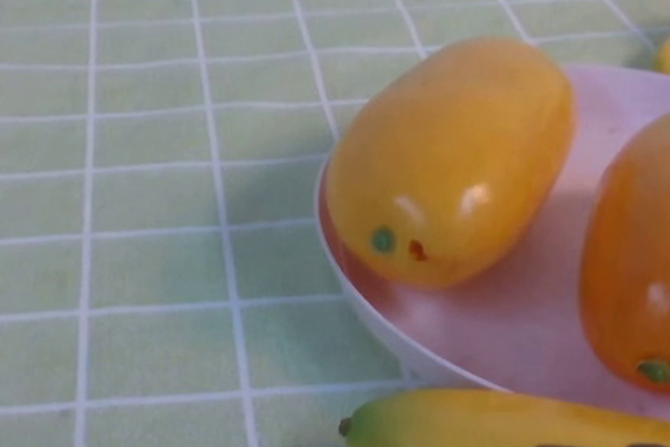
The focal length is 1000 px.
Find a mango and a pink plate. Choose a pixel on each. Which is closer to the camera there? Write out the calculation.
Mango: at (445, 164), depth ≈ 26.8 cm
Pink plate: at (505, 330), depth ≈ 29.9 cm
Comparison: 26.8 < 29.9
Answer: mango
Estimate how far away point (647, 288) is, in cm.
24.3
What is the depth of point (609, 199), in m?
0.272
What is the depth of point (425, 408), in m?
0.242
